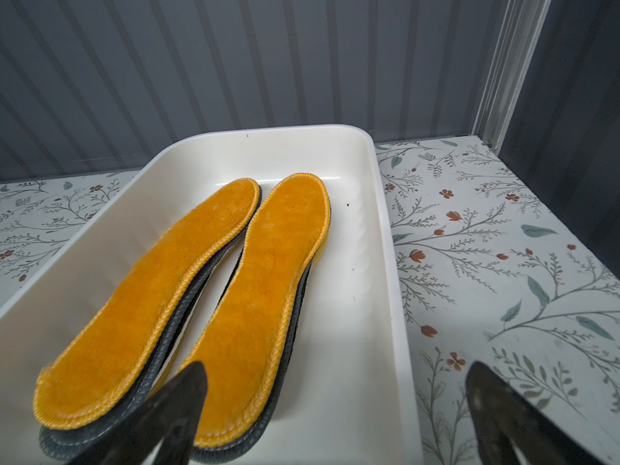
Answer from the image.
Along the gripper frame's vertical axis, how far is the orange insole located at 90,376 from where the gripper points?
Go 0.063 m down.
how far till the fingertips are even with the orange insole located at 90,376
0.043 m along the approach axis.
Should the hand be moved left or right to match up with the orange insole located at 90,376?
That's left.
